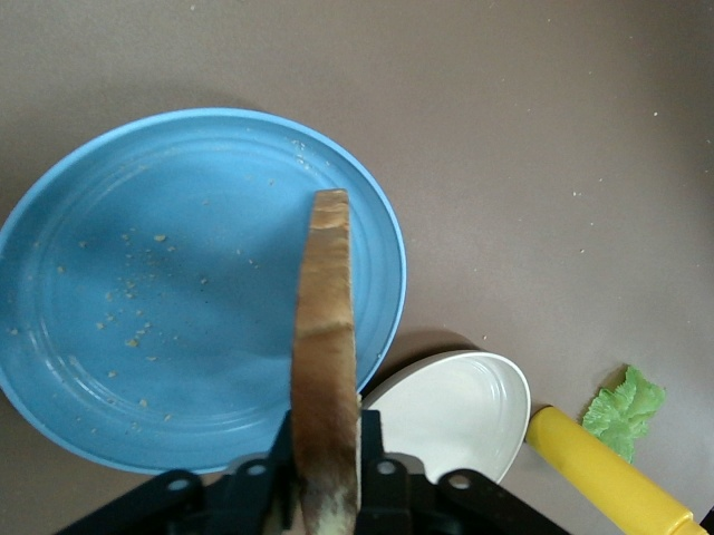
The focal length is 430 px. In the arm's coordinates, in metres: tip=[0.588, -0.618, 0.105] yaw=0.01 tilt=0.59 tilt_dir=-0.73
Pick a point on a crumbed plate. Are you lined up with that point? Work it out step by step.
Crumbed plate: at (134, 301)
Going straight down, the gripper lands at: (263, 313)
Gap right in the picture ≈ -0.061 m
Gap up in the picture ≈ 0.024 m
Picture right, in the arm's axes = (cos(yaw), sin(yaw)) = (cos(0.01), sin(0.01)) = (1.000, 0.010)
Picture up, in the arm's axes = (-sin(yaw), cos(yaw)) = (-0.010, 1.000)
Move = gap right × picture right + gap up × picture up = -0.061 × (1.000, 0.010) + 0.024 × (-0.010, 1.000) = (-0.061, 0.023) m
New position = tip + move = (0.588, -0.618) + (-0.061, 0.023) = (0.527, -0.595) m
Distance to move = √((-0.061)² + 0.023²) = 0.065 m
Lined up (within 0.02 m)? 0.065 ≥ 0.02, so no
